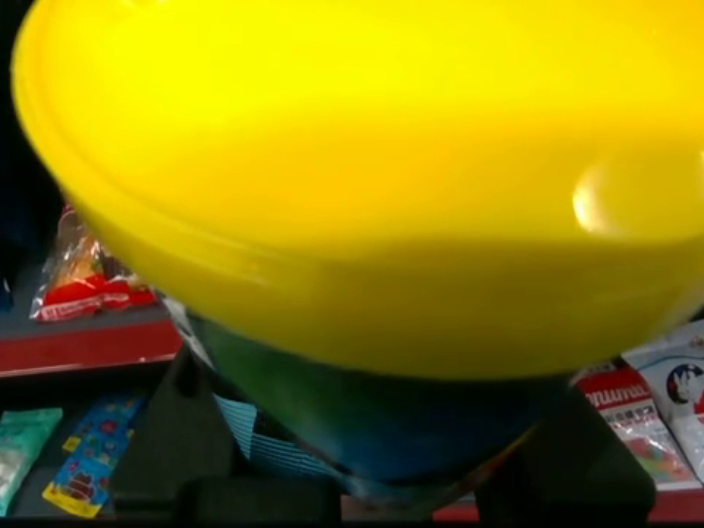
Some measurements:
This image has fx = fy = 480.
### Check which of the surface at (685, 453) and the surface at (62, 478) is farther from the camera.
surface at (62, 478)

### Estimate depth: the surface at (56, 269). Report lengths in centimeters. A rough figure will do. Leave out the unit.
51

### Give me the range from the camera to the surface at (84, 426). Report lengths in centimeters. A rough figure will do. Leave out the unit.
87

### the camera and the surface at (96, 489) less than 110 cm apart? Reply YES or NO.
YES

### How far apart, point to point, are the surface at (18, 367) and the surface at (96, 489) in centimeters? A rough figure will do. Leave out the unit.
40

### If I'm looking through this camera, how far away is the surface at (37, 414) in centimeters? A rough figure will do. Leave out the unit.
94

